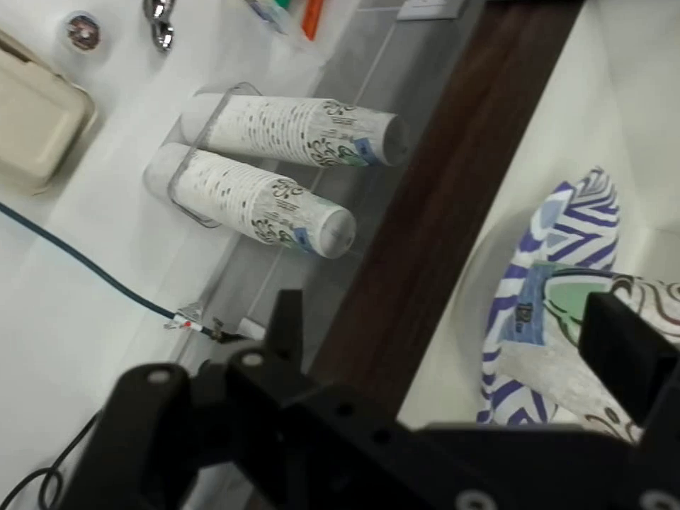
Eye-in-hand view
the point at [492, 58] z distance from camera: 0.28 m
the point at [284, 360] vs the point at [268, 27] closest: the point at [284, 360]
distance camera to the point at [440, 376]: 0.25 m
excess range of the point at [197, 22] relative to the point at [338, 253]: 0.20 m
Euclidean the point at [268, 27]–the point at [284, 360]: 0.89 m
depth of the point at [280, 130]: 0.69 m
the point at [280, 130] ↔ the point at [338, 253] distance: 0.20 m
